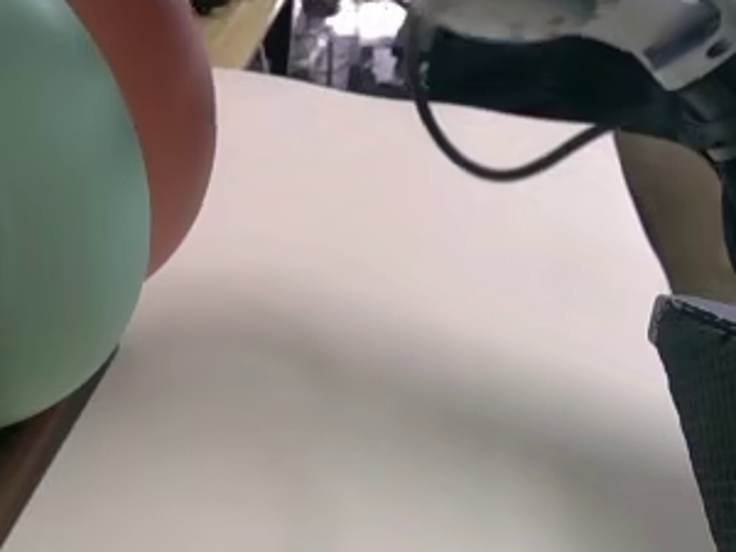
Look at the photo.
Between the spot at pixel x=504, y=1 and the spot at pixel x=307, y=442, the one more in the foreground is the spot at pixel x=504, y=1.
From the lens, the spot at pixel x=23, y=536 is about 30.3 centimetres away.
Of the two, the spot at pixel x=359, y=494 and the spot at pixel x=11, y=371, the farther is the spot at pixel x=359, y=494.
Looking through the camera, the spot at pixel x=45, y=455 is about 32.9 centimetres away.
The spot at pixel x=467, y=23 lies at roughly 31.4 centimetres from the camera.
